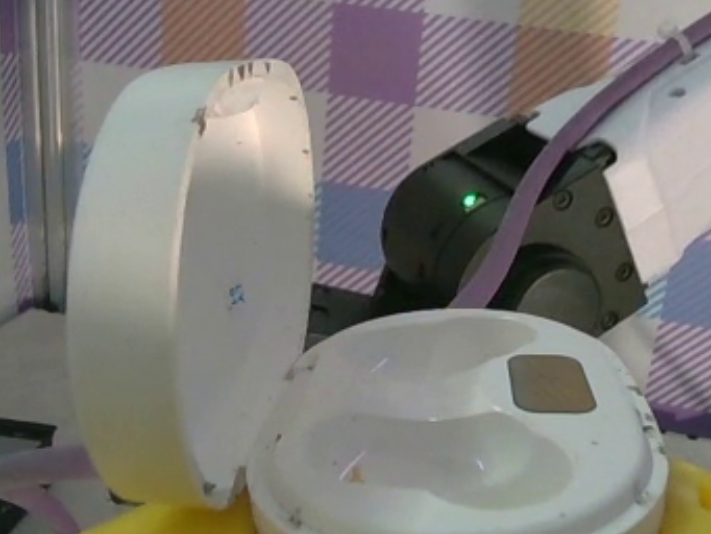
- Which is nearer to us in this shot, pixel (x=680, y=353) or pixel (x=630, y=180)?
- pixel (x=630, y=180)
- i need the depth for pixel (x=428, y=130)
Use millimeters.
- 784 mm
- Is pixel (x=432, y=280) nearer to the point the photo was taken from than pixel (x=28, y=119)? Write 1 for yes and 0 for no.
- 1
- depth from camera for pixel (x=280, y=40)
Use millimeters.
- 798 mm
